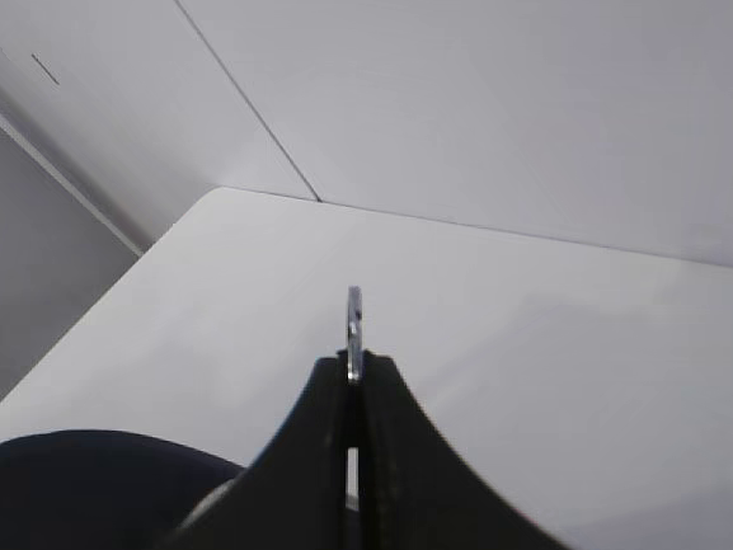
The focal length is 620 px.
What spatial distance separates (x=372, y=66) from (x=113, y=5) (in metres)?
0.289

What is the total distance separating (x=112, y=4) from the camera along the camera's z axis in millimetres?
539

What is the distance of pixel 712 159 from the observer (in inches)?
11.62

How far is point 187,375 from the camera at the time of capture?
1.703 feet

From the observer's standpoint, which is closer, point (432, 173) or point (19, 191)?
point (432, 173)

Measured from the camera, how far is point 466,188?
434 millimetres

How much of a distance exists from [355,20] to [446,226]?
0.561 feet

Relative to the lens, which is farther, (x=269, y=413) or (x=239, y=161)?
(x=239, y=161)

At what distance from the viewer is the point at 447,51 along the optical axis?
0.339 m

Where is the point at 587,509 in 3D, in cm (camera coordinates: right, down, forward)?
(10.0, 10.7, 29.0)

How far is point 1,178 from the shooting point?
1125mm

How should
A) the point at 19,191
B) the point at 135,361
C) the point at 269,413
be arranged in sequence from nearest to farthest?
the point at 269,413 → the point at 135,361 → the point at 19,191

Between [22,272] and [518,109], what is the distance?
1.117 meters

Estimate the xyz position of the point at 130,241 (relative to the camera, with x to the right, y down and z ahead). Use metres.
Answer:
(-0.493, -0.069, 1.298)

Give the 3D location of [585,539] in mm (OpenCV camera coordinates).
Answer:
(96, 117, 282)

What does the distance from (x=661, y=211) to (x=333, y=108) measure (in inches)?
9.20

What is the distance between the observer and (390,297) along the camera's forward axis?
454 mm

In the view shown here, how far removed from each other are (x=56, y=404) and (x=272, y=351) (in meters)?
0.259

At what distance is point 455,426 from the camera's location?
0.355 metres

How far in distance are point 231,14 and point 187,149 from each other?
28.9 cm

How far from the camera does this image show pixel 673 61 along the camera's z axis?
0.265 meters

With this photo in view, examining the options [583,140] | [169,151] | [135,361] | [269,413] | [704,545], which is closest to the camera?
[704,545]

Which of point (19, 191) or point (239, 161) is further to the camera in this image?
point (19, 191)
